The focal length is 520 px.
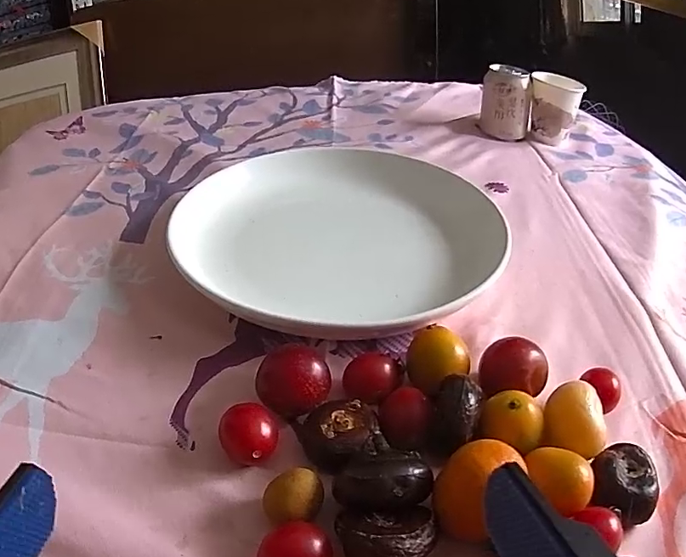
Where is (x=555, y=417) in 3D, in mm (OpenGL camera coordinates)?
(112, -69, -250)

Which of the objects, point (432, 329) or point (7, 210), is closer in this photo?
point (432, 329)

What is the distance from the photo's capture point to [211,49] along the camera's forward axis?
1243 millimetres

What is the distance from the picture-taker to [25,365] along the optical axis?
0.969 ft

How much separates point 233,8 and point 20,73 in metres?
0.585

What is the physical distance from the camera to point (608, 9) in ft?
3.993

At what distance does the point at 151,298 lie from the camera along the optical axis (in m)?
0.359

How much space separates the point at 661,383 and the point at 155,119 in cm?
67.2

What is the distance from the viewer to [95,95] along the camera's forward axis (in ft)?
3.860

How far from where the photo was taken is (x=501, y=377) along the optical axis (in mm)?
278

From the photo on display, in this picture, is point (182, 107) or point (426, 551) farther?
point (182, 107)

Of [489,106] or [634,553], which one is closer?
[634,553]

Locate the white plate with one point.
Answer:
[445,295]

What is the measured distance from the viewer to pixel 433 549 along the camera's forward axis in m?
0.214

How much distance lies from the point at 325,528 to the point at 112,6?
1.374 m

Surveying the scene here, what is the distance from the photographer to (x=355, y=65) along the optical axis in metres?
1.319

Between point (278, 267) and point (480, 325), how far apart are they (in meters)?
0.153

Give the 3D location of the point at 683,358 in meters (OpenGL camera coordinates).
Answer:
(0.255, -0.052, -0.325)
